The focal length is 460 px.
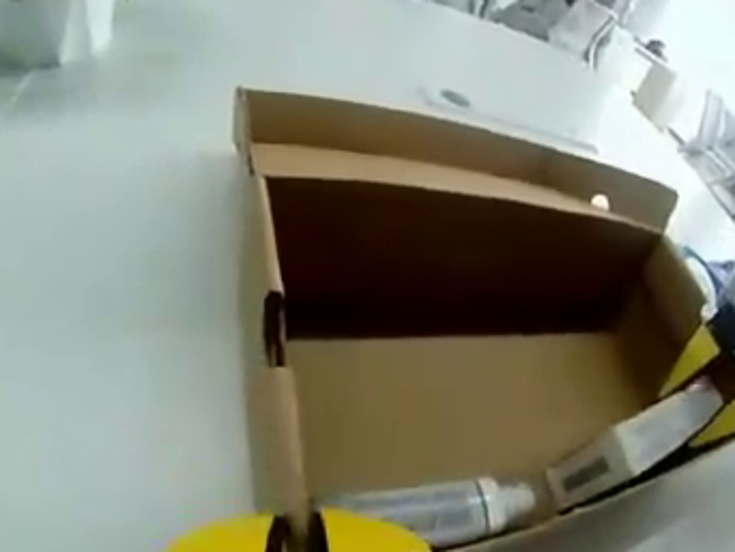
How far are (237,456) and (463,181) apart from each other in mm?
270

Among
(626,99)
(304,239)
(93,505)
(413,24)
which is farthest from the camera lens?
(626,99)

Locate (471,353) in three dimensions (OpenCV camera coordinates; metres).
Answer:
(0.064, 0.046, 0.270)

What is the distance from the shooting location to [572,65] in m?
1.005

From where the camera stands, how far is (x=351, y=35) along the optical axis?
0.606m

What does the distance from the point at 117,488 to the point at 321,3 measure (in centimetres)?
79.8

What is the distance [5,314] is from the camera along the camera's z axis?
19.2 centimetres

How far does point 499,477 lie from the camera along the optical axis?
220mm

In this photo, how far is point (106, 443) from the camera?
172 millimetres

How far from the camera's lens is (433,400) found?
23.9cm

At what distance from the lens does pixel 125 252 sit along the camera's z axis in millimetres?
245

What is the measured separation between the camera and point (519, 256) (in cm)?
26.3

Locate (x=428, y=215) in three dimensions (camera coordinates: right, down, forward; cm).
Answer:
(3.1, -3.0, 22.5)

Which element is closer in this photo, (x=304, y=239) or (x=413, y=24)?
(x=304, y=239)

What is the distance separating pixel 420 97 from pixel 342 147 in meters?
0.212

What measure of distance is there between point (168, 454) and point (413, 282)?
158 mm

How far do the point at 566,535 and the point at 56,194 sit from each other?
0.392 m

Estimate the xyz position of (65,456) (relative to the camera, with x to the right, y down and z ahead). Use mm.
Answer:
(-135, 81, 161)

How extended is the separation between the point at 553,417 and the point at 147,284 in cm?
25.7

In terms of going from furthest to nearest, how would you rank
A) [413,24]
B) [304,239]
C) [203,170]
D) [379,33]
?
[413,24] → [379,33] → [203,170] → [304,239]

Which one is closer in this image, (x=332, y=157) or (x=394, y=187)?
(x=394, y=187)

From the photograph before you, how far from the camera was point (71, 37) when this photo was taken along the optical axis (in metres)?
0.362
